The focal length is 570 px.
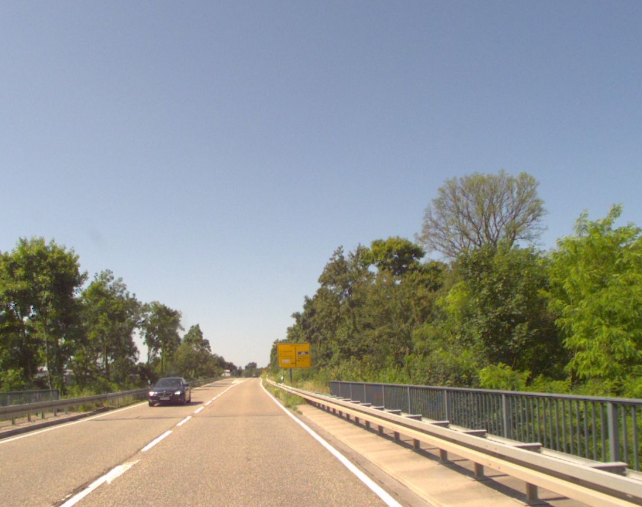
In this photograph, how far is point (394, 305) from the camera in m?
37.1

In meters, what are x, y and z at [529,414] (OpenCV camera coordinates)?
(2.81, 2.20, 8.03)

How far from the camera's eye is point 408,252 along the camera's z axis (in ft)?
169

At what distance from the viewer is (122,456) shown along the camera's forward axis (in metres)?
9.52

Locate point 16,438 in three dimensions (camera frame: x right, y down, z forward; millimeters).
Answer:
(-7514, 4377, 12557)

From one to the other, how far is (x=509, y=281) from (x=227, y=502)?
22.6 meters

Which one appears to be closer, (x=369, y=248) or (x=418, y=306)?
(x=418, y=306)

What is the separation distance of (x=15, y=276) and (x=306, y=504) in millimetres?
34706

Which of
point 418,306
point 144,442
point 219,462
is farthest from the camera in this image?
point 418,306

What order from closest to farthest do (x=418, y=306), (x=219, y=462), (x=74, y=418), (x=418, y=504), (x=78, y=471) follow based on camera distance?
(x=418, y=504) < (x=78, y=471) < (x=219, y=462) < (x=74, y=418) < (x=418, y=306)

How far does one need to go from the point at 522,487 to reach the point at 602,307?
20.2 metres

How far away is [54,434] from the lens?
13.3 metres

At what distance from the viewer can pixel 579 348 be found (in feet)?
89.5

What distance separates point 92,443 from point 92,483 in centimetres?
495

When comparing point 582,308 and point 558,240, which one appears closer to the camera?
point 582,308

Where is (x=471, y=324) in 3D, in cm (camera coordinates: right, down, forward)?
(634, 317, 2578)

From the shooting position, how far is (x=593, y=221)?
26.5 meters

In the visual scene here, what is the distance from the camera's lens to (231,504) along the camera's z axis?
6.03 meters

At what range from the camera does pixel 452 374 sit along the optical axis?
21.0 metres

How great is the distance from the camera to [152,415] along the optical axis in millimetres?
19586

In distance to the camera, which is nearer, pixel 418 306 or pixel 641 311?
pixel 641 311

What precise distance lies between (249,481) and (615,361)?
64.9 ft

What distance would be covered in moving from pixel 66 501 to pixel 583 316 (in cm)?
2232
